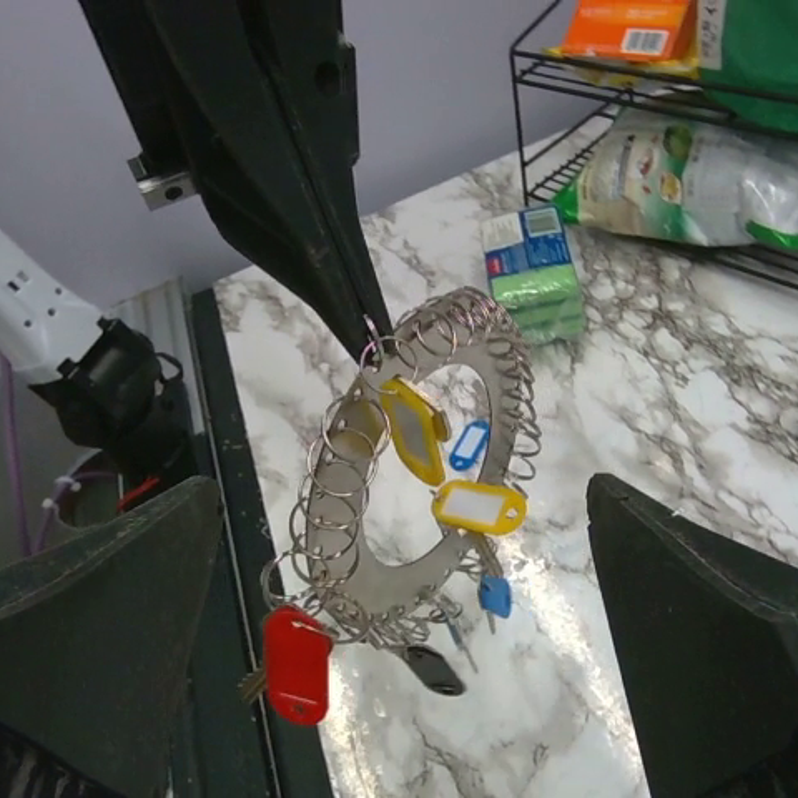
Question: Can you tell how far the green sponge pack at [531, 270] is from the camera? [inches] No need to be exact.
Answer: I'd estimate 22 inches.

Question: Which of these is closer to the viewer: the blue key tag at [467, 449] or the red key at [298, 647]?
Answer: The red key is in front.

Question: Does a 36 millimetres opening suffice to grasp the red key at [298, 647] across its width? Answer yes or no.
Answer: yes

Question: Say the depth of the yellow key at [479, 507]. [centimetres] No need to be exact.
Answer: 23 centimetres or so.

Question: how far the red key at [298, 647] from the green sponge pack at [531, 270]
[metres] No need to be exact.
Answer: approx 0.42 metres

